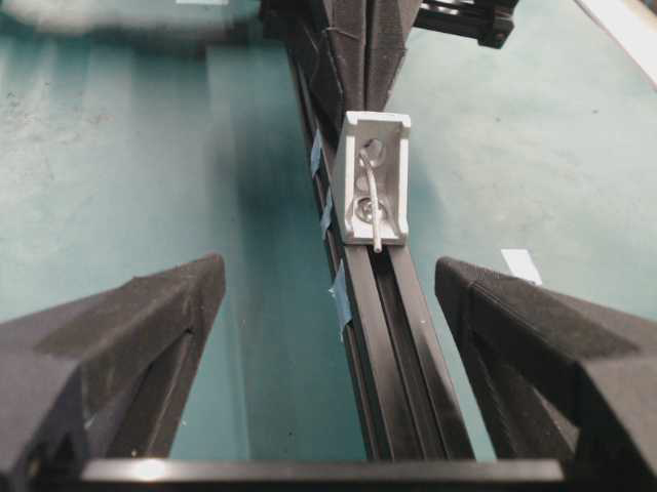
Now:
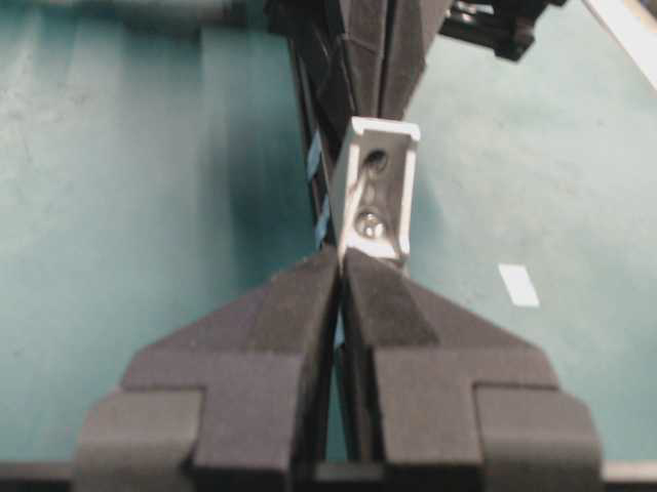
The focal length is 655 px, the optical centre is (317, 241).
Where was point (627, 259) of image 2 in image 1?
[628, 238]
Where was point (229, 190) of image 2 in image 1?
[239, 194]
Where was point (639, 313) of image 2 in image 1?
[641, 287]
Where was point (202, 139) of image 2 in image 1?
[211, 149]
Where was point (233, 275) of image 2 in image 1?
[246, 271]
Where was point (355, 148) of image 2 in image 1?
[351, 138]
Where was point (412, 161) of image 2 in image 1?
[405, 147]
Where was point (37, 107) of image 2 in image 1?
[56, 128]
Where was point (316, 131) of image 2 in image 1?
[317, 130]
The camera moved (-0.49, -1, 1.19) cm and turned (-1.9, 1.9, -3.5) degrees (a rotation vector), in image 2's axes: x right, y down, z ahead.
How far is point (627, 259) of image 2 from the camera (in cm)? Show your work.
Match in image 1: (628, 238)
Lens distortion: small
With the camera's turn undone = (628, 238) rotated by (1.9, -1.9, 3.5) degrees = (602, 235)
Parallax in x = 602 − 627 = -25 px
Pixels from centre = 602 − 317 = 285 px
Depth = (focal length × move right − pixels from centre × move ahead) ÷ parallax = (655 × (-0.49) − 285 × 1.19) ÷ (-25) = (-320.95 − 339.15) ÷ (-25) = -660.1 ÷ (-25) = 26.4 cm
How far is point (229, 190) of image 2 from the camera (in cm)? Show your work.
Match in image 1: (239, 194)
Lens distortion: small
With the camera's turn undone = (239, 194) rotated by (1.9, -1.9, 3.5) degrees = (220, 166)
Parallax in y = 166 − 190 = -24 px
Pixels from centre = 166 − 241 = -75 px
Depth = (focal length × move down − pixels from centre × move ahead) ÷ parallax = (655 × (-1) − (-75) × 1.19) ÷ (-24) = (-655 − (-89.25)) ÷ (-24) = -565.75 ÷ (-24) = 23.6 cm
